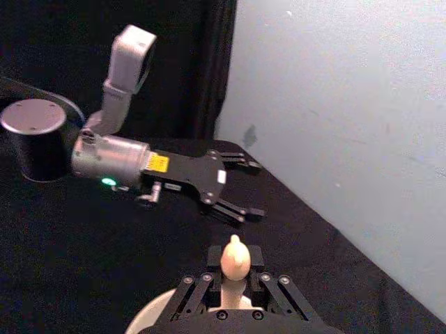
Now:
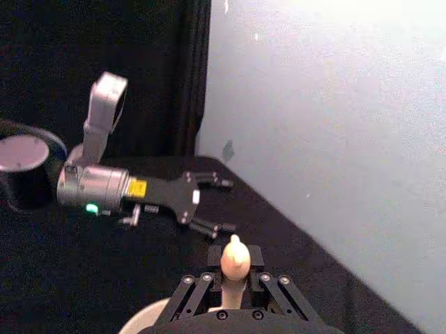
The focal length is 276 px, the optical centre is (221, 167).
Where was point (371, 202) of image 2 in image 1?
[414, 195]
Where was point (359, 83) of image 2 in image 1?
[410, 60]
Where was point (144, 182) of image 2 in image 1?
[166, 158]
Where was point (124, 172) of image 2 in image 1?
[144, 146]
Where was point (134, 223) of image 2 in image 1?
[154, 201]
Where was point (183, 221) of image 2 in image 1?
[207, 202]
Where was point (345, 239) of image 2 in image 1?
[379, 235]
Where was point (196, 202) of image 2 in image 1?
[222, 182]
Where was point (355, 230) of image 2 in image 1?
[391, 225]
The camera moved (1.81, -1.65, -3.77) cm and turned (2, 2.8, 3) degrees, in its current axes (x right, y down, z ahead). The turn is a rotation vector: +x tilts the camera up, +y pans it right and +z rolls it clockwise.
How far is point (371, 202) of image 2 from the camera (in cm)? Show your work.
Match in image 1: (414, 195)
Lens distortion: small
Corrected for the turn = (414, 195) rotated by (-2, -2.8, -3) degrees = (397, 194)
Disparity in x = 397 − 371 = 26 px
Pixels from centre = 397 − 221 = 176 px
Depth = (focal length × move right − pixels from centre × move ahead) ÷ disparity = (276 × 1.81 − 176 × (-3.77)) ÷ 26 = (499.56 − (-663.52)) ÷ 26 = 1163.08 ÷ 26 = 44.7 cm
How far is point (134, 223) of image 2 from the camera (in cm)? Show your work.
Match in image 1: (154, 201)
Lens distortion: small
Corrected for the turn = (154, 201) rotated by (-2, -2.8, -3) degrees = (141, 215)
Disparity in y = 215 − 223 = -8 px, too small to triangulate
Depth ≈ 32.8 cm
